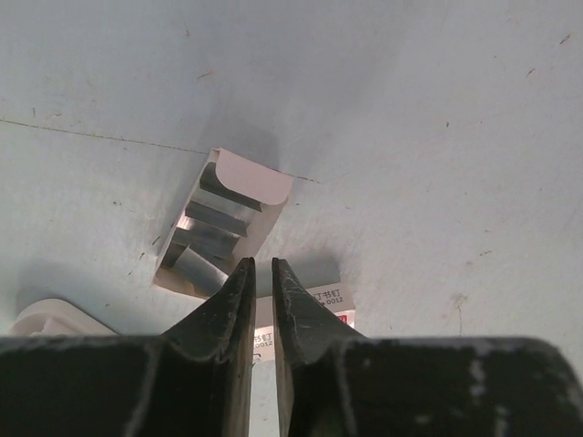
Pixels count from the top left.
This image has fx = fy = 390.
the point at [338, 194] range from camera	163 mm.
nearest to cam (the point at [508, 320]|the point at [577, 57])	The point at [577, 57].
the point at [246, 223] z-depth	159 mm.
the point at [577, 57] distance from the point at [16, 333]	250 mm.
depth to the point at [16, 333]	156 mm.
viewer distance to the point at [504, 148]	169 mm.
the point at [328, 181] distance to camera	159 mm.
